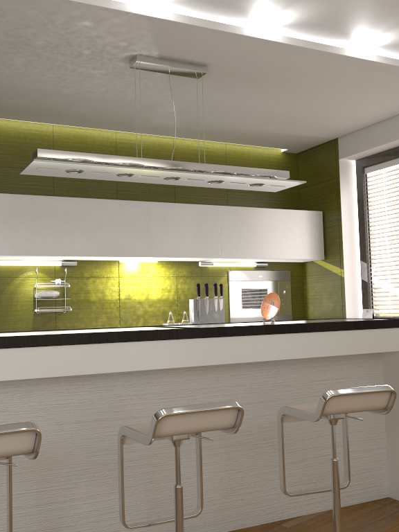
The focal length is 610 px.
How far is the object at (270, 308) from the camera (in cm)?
397.5
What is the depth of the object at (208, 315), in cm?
514.2
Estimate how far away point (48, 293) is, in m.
4.558
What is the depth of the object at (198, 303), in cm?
506.4
